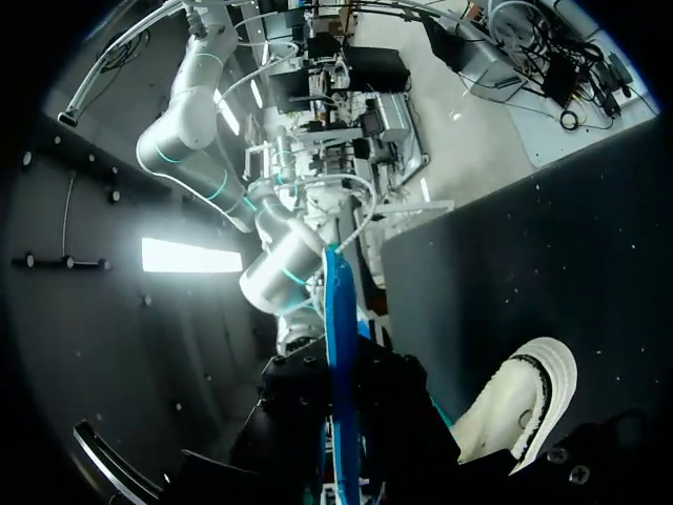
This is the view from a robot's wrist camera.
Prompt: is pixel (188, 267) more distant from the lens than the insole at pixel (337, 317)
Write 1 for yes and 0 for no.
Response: 1

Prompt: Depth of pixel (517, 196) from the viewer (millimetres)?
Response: 151 mm

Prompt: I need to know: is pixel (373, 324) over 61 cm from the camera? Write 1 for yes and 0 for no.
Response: 1

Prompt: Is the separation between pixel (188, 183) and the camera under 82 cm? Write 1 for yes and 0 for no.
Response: 1

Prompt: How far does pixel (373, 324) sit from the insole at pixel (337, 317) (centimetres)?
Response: 134.4 cm

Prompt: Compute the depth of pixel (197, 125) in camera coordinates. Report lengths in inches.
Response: 11.6 in

